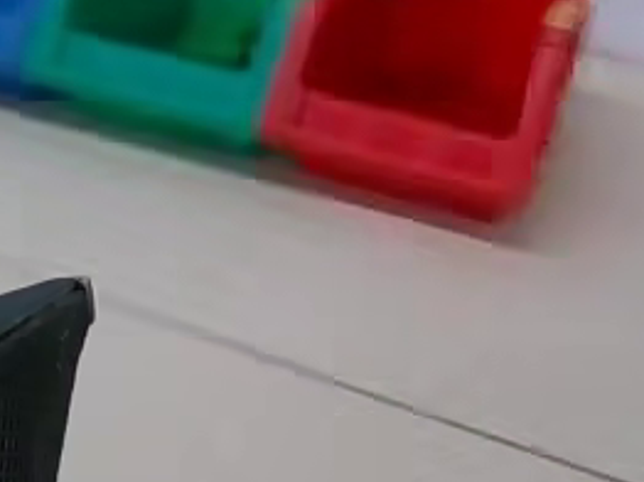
Input: which one closer to camera, pixel (227,325) or pixel (578,13)? Answer in a sentence.
Output: That's pixel (227,325).
Input: Tell me the distance from the viewpoint to pixel (320,419). Measure in centimetres. Answer in a sentence.
Output: The camera is 32.1 centimeters from pixel (320,419).
Input: What is the distance between the camera and pixel (433,451) (centimetres)? Tell me briefly.
Output: About 31.6 centimeters.
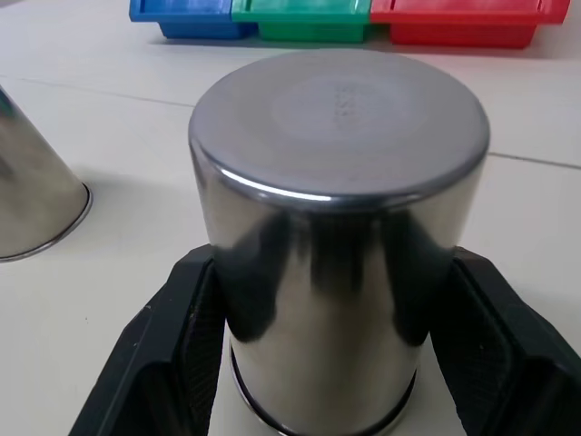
Input: Tell me the distance from the viewpoint to pixel (457,189). Measure in centimetres. Answer in a sentence.
Output: The camera is 5.7 centimeters from pixel (457,189).
Input: What is the distance between the camera and pixel (408,380) (centimetres)? Tell me briefly.
Output: About 8.9 centimeters.
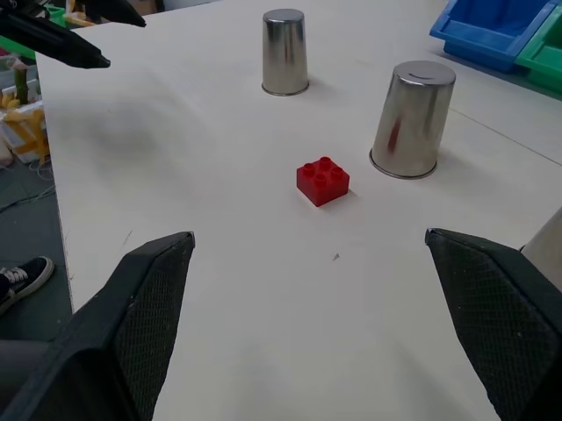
Input: Tell me the distance from the viewpoint to pixel (128,391). Measure in centimetres. Answer in a sentence.
Output: The camera is 6.1 centimeters from pixel (128,391).
Input: What is the distance between the camera and pixel (146,82) (centimetres)? Tell me briefly.
Output: About 44.8 centimeters.
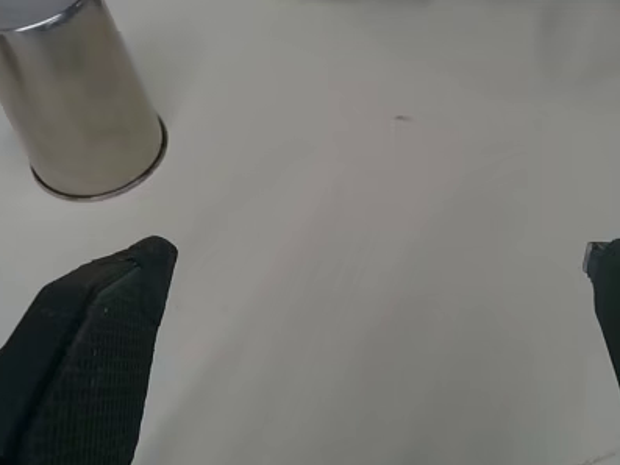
Input: Tell me the distance from the viewpoint to pixel (541,8). Measure in centimetres. Answer in a sentence.
Output: The camera is 31.0 centimeters from pixel (541,8).
Input: What is the distance between the camera and pixel (431,436) (centimetres)? Tell me briefly.
Output: About 20.0 centimeters.
